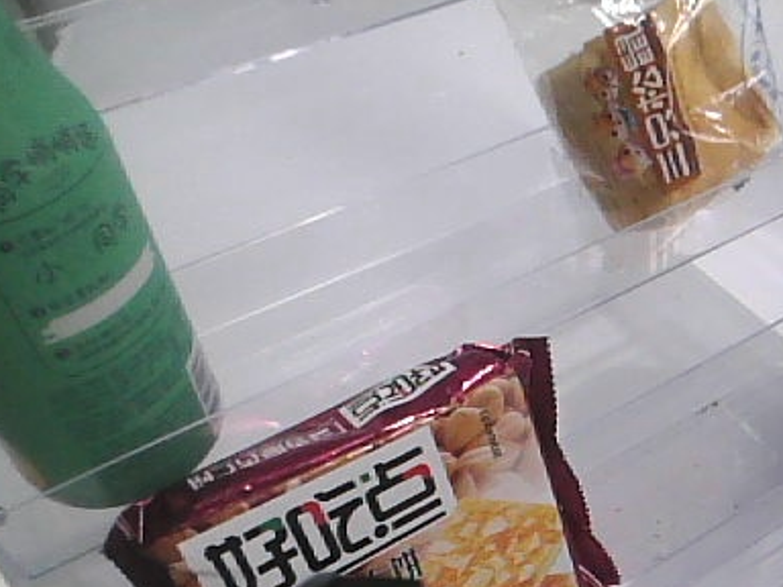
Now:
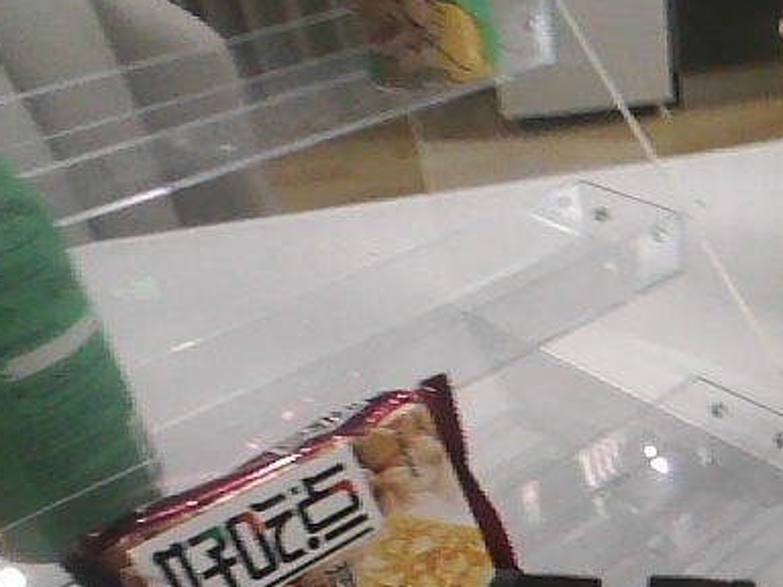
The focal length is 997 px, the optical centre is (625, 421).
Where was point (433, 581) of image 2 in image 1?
[502, 560]
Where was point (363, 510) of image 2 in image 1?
[437, 495]
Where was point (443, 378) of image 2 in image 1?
[542, 340]
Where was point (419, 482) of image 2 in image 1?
[500, 461]
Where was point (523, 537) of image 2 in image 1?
[594, 474]
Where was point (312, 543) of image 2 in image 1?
[379, 531]
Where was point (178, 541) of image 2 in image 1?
[234, 534]
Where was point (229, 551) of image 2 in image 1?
[288, 543]
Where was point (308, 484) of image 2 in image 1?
[381, 470]
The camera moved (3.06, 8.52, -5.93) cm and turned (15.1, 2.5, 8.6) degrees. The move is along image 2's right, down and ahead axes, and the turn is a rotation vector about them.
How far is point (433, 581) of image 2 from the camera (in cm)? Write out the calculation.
In image 1: (502, 560)
Lens distortion: small
Corrected for the turn = (502, 560) rotated by (-15.1, -2.5, -8.6) degrees = (491, 868)
Shift in y = 868 - 581 = 287 px
Pixels from centre = 868 - 421 = 447 px
Depth = (focal length * move down - pixels from centre * move ahead) / shift = (997 * 8.52 - 447 * (-5.93)) / 287 = (8494.44 - (-2650.71)) / 287 = 11145.15 / 287 = 38.8 cm
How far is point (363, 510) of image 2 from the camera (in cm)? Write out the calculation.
In image 1: (437, 495)
Lens distortion: small
Corrected for the turn = (437, 495) rotated by (-15.1, -2.5, -8.6) degrees = (413, 806)
Shift in y = 806 - 510 = 296 px
Pixels from centre = 806 - 421 = 385 px
Depth = (focal length * move down - pixels from centre * move ahead) / shift = (997 * 8.52 - 385 * (-5.93)) / 296 = (8494.44 - (-2283.05)) / 296 = 10777.49 / 296 = 36.4 cm
